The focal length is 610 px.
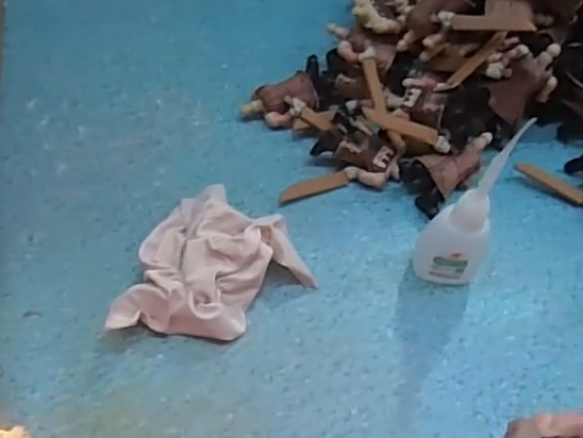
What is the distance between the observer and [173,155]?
37.1 centimetres

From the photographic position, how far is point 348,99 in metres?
0.392

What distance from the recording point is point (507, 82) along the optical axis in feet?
1.172

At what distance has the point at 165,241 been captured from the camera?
1.019ft

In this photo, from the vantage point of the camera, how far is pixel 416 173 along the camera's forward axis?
13.73 inches

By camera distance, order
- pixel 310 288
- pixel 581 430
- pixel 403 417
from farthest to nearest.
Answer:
pixel 310 288
pixel 403 417
pixel 581 430

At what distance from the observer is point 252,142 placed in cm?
38.0

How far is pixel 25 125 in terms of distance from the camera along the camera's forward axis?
1.230 feet

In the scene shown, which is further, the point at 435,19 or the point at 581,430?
the point at 435,19

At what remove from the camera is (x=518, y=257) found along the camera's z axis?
1.137ft

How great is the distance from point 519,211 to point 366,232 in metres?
0.096

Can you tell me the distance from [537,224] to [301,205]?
0.140 meters

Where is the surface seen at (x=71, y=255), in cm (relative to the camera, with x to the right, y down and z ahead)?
(-11.8, 2.0, 32.7)

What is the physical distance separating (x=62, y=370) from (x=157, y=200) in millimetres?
108

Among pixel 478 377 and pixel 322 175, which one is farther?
pixel 322 175

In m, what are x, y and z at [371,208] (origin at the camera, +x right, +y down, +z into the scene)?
(0.047, -0.006, 0.358)

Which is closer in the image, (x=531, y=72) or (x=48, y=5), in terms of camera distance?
(x=531, y=72)

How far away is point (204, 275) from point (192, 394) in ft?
0.187

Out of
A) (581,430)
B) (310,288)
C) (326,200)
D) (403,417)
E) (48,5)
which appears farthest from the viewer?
(48,5)

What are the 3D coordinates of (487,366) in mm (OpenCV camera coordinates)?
(100, 75, 310)

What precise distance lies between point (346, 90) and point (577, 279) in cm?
17.7

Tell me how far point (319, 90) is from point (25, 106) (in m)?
0.185

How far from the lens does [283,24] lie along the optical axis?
43.9 centimetres
